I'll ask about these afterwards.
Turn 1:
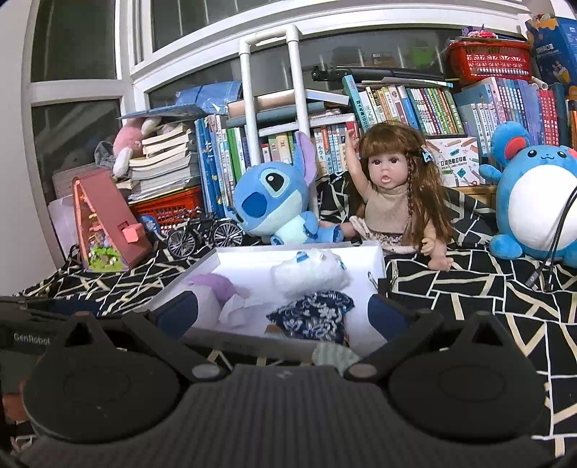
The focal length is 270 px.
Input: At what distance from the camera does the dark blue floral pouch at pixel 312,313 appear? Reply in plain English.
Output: From where the picture was taken, the dark blue floral pouch at pixel 312,313 is about 10.4 in away.
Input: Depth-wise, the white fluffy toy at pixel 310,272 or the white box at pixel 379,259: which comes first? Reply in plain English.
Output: Of the white fluffy toy at pixel 310,272 and the white box at pixel 379,259, the lower depth value goes to the white fluffy toy.
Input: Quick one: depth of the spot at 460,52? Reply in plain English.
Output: The spot at 460,52 sits 15.7 in from the camera.
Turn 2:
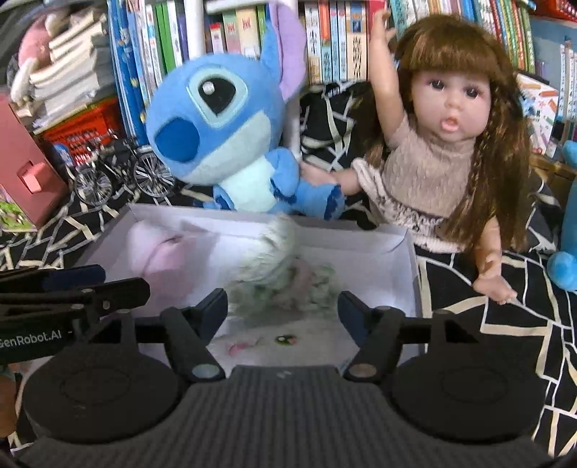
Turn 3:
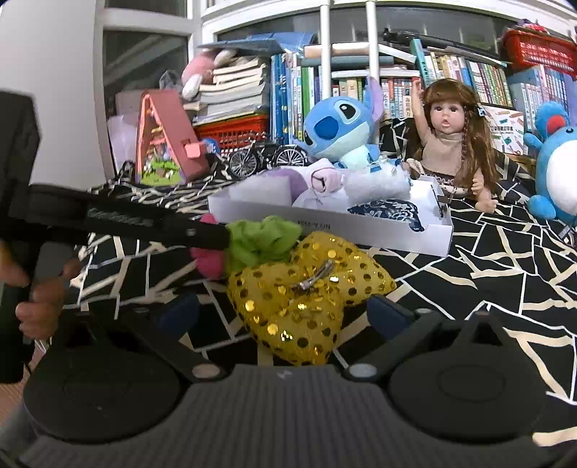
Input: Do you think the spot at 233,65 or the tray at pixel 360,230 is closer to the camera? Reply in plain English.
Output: Comparing the spot at 233,65 with the tray at pixel 360,230, the nearer to the camera is the tray at pixel 360,230.
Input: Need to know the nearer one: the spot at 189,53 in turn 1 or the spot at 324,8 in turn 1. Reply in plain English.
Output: Measured from the camera, the closer of the spot at 189,53 in turn 1 and the spot at 324,8 in turn 1 is the spot at 324,8 in turn 1.
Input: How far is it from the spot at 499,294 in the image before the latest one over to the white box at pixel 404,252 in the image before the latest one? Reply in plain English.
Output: The distance from the spot at 499,294 in the image before the latest one to the white box at pixel 404,252 in the image before the latest one is 4.3 in.
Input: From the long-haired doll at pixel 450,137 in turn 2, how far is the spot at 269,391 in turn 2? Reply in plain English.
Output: A string stretched from the long-haired doll at pixel 450,137 in turn 2 to the spot at 269,391 in turn 2 would measure 8.2 in.
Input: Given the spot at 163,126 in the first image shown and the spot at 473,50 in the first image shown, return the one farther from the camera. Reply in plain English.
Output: Checking the spot at 163,126 in the first image shown against the spot at 473,50 in the first image shown, the farther from the camera turns out to be the spot at 163,126 in the first image shown.
